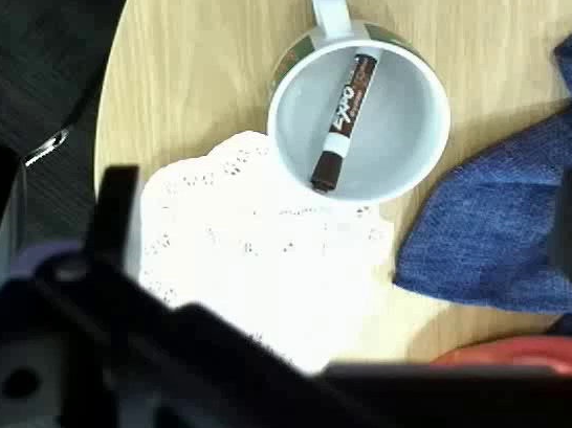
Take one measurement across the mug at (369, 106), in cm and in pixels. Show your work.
Actual size ≈ 12.4 cm
Endpoints: (277, 66), (447, 141)
Size in the image = √((447 − 277)² + (141 − 66)²) = 186 px
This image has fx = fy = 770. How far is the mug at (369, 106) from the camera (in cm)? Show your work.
Distance = focal length × actual size / size in the image = 770 × 12.4 / 186 = 51.3 cm
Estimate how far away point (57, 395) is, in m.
0.115
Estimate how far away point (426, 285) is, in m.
0.641
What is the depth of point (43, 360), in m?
0.112
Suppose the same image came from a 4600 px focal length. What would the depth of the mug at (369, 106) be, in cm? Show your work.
Distance = focal length × actual size / size in the image = 4600 × 12.4 / 186 = 306.7 cm
